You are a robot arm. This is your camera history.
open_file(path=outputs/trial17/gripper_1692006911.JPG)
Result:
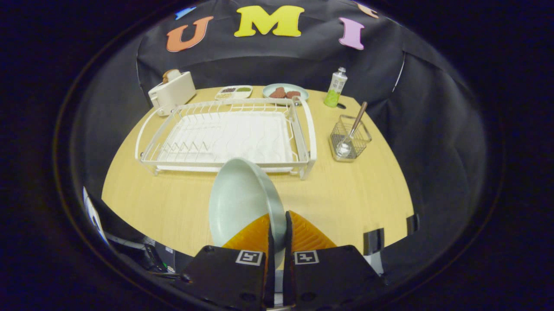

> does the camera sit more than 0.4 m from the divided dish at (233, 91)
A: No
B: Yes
B
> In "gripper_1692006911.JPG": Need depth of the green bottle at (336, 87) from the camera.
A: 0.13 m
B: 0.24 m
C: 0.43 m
C
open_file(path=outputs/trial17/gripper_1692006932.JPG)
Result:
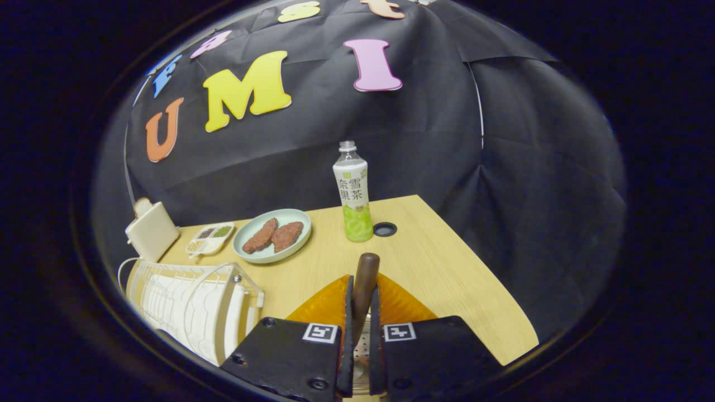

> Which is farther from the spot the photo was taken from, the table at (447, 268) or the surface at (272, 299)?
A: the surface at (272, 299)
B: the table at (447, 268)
B
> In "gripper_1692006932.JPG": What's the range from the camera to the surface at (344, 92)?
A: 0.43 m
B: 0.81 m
A
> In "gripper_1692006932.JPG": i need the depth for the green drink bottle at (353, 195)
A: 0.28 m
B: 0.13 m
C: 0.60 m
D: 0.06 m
A
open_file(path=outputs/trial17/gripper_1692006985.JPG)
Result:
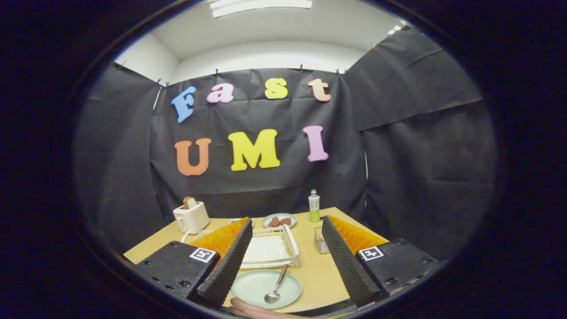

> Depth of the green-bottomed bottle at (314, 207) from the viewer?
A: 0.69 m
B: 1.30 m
A
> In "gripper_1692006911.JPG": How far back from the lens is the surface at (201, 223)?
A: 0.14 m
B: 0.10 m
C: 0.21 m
C
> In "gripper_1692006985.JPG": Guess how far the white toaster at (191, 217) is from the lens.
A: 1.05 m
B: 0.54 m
B
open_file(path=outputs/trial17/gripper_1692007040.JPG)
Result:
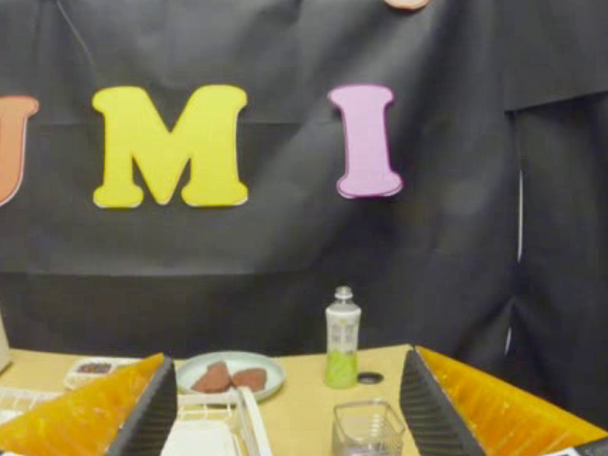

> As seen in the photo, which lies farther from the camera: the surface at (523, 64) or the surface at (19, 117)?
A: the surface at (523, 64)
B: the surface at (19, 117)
A
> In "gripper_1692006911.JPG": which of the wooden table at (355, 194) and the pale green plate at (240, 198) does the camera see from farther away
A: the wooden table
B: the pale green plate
A
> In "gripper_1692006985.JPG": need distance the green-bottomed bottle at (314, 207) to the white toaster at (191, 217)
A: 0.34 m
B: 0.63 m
B
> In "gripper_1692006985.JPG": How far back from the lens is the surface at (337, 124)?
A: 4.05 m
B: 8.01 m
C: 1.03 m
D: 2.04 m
C
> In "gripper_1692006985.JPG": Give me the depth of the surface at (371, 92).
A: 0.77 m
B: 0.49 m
A
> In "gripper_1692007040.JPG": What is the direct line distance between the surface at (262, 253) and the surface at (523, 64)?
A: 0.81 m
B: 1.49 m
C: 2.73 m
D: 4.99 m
A
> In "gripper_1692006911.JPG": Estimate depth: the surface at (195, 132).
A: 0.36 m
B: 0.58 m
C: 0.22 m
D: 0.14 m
A
